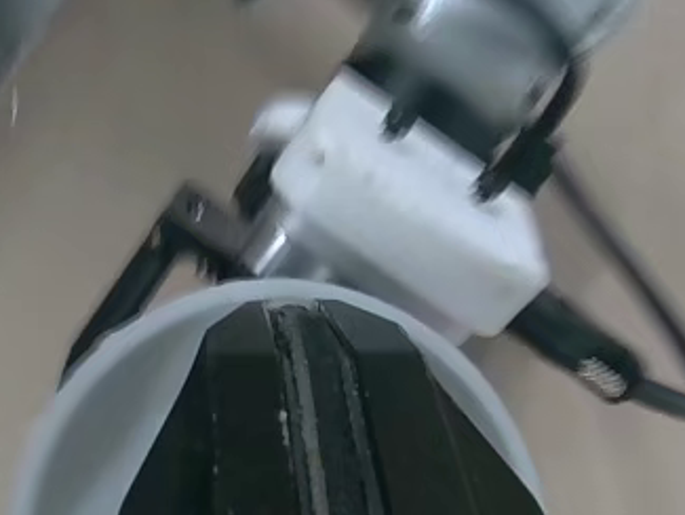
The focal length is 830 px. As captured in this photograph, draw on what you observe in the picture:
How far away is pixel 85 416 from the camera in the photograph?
0.088 m

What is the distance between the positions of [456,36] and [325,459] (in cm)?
13.8

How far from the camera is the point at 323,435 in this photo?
66mm

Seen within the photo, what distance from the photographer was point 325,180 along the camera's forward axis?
0.153 m

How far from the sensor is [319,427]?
0.219 ft

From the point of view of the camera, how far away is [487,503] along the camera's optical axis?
0.214 ft

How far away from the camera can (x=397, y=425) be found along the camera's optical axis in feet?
0.223

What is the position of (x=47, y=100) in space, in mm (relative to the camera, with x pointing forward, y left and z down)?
(247, 92, -49)

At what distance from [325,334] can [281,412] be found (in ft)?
0.043

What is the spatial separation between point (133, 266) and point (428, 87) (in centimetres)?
7.5

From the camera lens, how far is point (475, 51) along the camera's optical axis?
0.184 meters

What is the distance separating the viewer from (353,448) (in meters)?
0.066

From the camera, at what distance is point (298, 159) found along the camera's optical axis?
0.157 metres

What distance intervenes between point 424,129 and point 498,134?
0.70 inches

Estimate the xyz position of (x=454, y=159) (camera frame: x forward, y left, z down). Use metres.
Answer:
(0.176, -0.023, -0.020)

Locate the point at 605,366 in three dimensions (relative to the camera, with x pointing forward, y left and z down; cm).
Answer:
(18.5, -5.5, 2.3)

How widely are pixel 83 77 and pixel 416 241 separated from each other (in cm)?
14.6

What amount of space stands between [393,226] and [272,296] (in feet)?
0.191
